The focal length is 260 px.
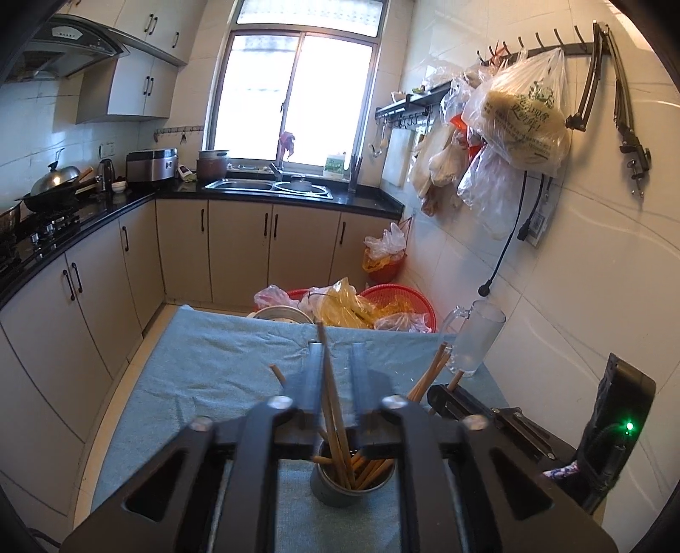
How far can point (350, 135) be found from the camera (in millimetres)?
1723

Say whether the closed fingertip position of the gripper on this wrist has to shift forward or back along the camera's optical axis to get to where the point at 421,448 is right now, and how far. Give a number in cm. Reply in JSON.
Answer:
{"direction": "back", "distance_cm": 7.4}

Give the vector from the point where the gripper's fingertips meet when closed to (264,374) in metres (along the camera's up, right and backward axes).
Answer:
(-0.120, -0.125, -0.286)

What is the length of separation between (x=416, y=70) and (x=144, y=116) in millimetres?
1765

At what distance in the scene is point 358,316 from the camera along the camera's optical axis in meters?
0.89

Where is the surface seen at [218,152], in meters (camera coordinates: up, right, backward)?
(0.852, -0.774, -1.416)

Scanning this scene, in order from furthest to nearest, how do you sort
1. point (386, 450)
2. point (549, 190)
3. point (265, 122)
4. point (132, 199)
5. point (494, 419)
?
point (265, 122) > point (132, 199) > point (549, 190) > point (494, 419) > point (386, 450)

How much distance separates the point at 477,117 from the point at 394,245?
78.9 centimetres

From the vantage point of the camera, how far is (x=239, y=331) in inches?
19.41

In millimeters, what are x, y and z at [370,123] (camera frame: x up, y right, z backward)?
(1129, 231, -1597)

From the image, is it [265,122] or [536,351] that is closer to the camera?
[536,351]

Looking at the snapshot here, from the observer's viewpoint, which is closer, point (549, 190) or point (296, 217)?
point (549, 190)

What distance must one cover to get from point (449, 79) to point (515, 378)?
39.25 inches

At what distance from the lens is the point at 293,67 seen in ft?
4.58

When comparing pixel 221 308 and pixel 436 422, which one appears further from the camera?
pixel 221 308

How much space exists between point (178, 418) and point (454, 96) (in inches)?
39.89

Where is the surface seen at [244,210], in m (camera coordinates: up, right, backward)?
(0.388, -0.501, -1.297)

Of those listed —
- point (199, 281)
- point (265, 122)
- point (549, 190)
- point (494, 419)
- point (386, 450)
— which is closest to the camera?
point (386, 450)

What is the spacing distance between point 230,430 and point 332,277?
1.49 m

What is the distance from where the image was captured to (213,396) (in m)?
0.35

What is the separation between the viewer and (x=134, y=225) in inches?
39.65

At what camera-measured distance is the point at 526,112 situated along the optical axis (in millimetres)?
332

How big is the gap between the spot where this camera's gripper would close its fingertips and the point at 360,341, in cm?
42.3

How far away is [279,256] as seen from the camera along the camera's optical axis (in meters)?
1.46

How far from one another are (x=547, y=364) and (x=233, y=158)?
212.5cm

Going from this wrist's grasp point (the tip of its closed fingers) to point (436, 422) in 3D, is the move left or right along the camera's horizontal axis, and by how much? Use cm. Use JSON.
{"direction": "right", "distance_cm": 3.2}

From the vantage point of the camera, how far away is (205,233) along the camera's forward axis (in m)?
1.33
